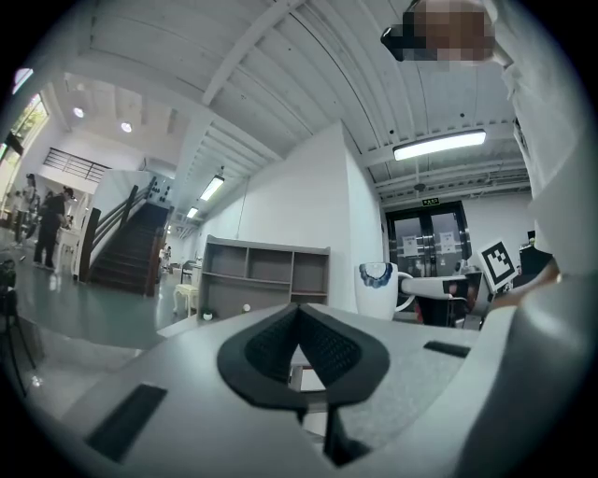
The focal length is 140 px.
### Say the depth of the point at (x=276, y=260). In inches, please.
41.5 inches

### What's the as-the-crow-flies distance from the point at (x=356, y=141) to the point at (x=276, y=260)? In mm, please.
1994 millimeters

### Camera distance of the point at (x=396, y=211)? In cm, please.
325.6 centimeters

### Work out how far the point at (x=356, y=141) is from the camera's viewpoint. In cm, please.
174.0 centimeters

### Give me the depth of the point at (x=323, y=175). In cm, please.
138.6 centimeters

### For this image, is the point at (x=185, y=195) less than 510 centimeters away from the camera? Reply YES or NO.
YES

